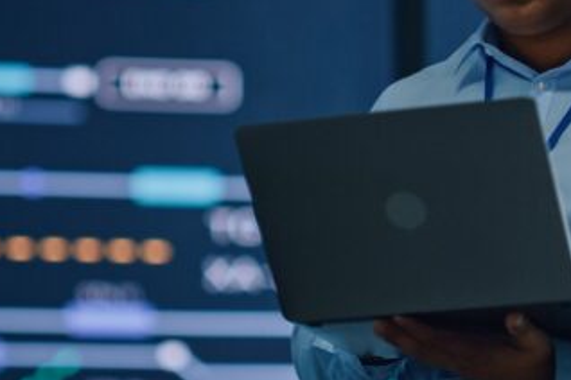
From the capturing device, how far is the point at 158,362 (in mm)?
4682

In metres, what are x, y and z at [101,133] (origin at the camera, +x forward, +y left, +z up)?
(4.67, 0.44, 0.13)

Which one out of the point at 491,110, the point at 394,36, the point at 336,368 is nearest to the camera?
the point at 491,110

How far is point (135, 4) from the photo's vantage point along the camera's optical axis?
4.73 m

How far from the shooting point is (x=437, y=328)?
5.84ft

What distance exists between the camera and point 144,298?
470 cm

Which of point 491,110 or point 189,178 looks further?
point 189,178

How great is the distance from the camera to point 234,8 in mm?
4799

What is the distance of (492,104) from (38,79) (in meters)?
3.04

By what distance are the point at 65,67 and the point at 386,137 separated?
297cm

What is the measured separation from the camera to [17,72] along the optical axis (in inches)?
182

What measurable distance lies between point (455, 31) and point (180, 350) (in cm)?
104

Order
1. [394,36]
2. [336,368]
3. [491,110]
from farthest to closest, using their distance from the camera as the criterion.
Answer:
[394,36] > [336,368] > [491,110]

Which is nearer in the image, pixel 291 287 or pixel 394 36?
pixel 291 287

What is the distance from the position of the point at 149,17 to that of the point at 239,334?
0.80m

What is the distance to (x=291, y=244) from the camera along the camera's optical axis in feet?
5.96

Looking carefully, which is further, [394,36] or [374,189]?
[394,36]

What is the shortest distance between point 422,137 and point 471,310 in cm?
16

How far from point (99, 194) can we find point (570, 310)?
9.99 feet

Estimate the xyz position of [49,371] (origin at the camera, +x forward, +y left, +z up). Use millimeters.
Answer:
(4616, 553, -427)

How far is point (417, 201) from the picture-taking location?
1.76 m

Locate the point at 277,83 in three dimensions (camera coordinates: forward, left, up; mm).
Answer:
(4809, 20, 261)

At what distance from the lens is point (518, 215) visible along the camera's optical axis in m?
1.70
